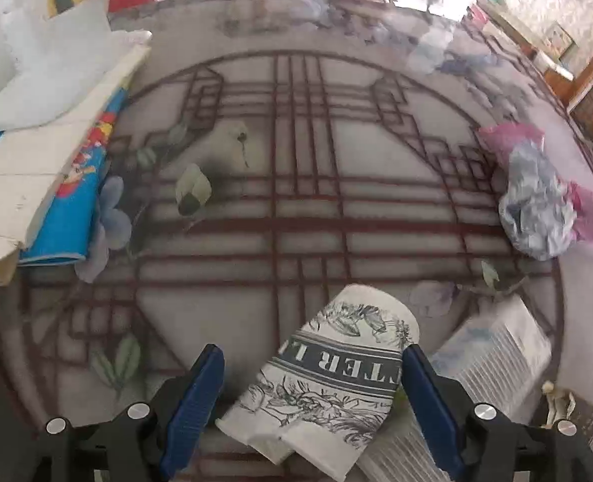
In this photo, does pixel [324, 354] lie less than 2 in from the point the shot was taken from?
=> no
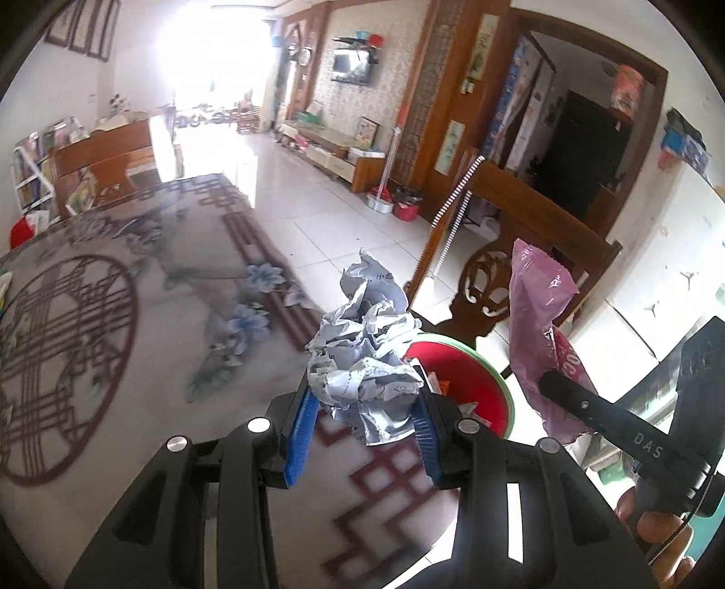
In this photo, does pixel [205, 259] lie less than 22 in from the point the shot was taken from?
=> yes
